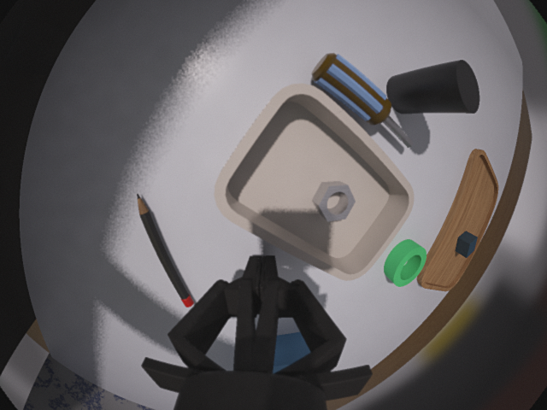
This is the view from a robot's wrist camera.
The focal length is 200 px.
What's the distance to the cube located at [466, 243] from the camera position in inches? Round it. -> 8
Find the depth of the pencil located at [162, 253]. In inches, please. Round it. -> 5
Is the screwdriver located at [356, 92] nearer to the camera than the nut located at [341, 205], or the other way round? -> screwdriver
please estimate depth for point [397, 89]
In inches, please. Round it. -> 5
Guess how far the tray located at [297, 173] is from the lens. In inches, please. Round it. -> 6
